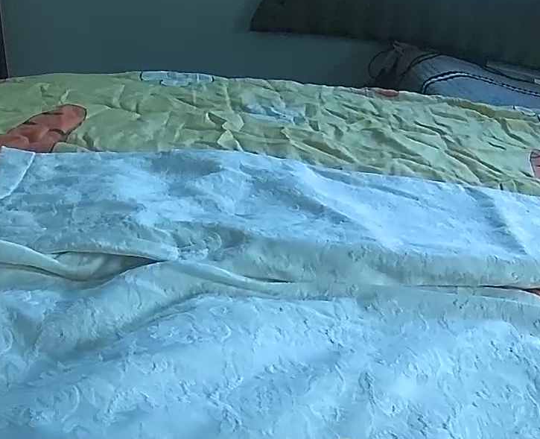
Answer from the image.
At which pixel can you see the large white embossed towel, and how far away, in meters? It may not be in the frame, in which case answer 'not visible'. -> <211, 365>, 0.25 metres
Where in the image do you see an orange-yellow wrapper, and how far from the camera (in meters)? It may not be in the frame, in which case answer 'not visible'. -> not visible
Point to the yellow quilt. It may not be in the frame, in which case answer 'not visible'. -> <248, 112>
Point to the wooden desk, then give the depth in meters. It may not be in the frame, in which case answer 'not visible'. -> not visible
